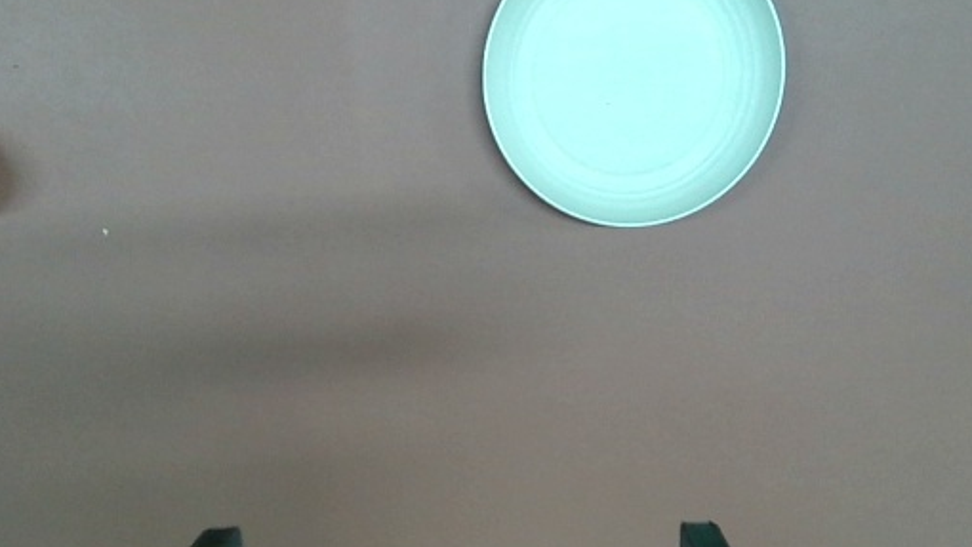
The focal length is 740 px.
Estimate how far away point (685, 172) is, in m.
0.578
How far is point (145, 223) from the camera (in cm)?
59.0
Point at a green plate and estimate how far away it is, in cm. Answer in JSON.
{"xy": [633, 69], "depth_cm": 56.4}
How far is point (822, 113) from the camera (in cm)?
57.4
